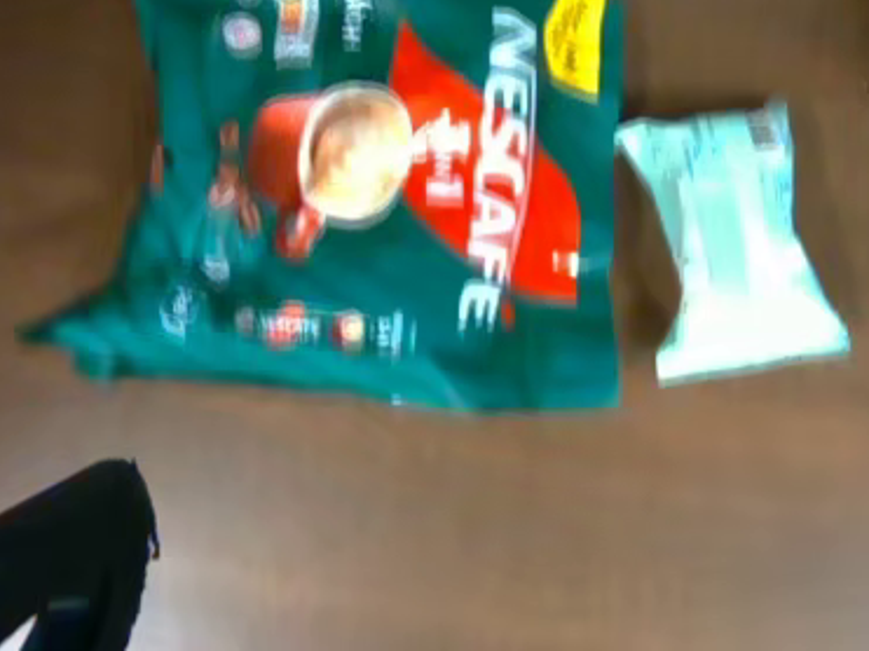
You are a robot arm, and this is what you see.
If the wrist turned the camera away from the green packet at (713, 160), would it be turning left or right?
left
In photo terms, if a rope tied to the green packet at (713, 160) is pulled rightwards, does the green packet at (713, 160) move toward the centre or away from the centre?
away from the centre
